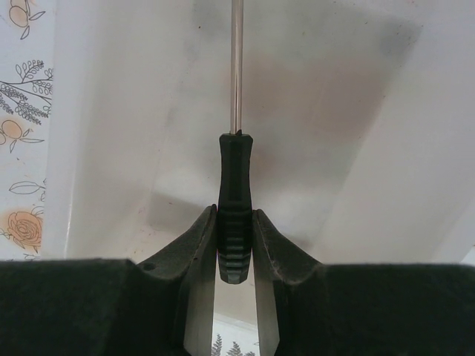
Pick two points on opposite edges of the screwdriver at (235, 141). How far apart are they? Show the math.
Physical size ≈ 1.4 cm
Endpoints: (219, 141), (252, 142)
Apparent size = √((252 - 219)² + (142 - 141)²) = 33 px
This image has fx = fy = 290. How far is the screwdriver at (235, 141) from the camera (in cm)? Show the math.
Distance from the camera = focal length × physical size / apparent size = 290 × 1.4 / 33 = 12.3 cm
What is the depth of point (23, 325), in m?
0.03
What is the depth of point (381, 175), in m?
0.15
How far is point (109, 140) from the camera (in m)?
0.16
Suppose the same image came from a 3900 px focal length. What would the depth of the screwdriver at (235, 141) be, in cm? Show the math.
Distance from the camera = focal length × physical size / apparent size = 3900 × 1.4 / 33 = 165.5 cm
